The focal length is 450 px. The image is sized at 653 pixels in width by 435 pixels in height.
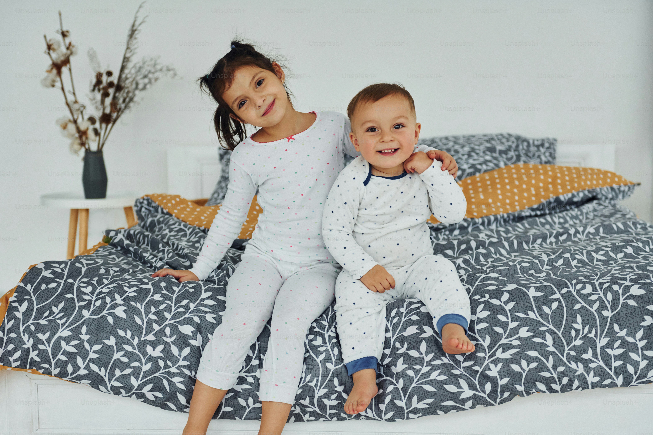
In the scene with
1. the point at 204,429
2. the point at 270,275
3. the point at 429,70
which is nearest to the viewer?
the point at 204,429

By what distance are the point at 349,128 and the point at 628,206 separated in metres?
1.90

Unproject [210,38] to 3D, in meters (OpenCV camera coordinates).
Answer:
(-0.60, -0.92, 2.33)

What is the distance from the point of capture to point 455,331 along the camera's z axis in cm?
83

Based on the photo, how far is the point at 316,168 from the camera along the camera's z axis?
111cm

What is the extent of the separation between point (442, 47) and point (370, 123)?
154 cm

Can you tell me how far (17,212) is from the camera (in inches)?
96.2

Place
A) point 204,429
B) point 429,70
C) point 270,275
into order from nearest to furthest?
point 204,429 < point 270,275 < point 429,70

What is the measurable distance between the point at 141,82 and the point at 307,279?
1.81m

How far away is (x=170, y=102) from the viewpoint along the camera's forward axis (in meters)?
2.40

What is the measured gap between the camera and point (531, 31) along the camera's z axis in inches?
88.4

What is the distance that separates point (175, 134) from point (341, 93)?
90 cm

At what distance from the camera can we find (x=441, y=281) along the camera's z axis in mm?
924

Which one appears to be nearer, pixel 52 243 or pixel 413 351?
pixel 413 351

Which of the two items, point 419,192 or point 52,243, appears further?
point 52,243

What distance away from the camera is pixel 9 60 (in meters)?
2.33

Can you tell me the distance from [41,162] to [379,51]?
1864mm

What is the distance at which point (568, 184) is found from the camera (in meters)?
1.68

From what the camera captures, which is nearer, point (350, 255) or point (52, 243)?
point (350, 255)

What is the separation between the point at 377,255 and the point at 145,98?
1849mm

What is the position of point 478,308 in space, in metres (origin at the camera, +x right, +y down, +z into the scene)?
(0.31, 0.18, 0.92)

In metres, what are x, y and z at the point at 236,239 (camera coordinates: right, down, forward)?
(-0.28, 0.07, 1.42)

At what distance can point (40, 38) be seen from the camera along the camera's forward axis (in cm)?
234
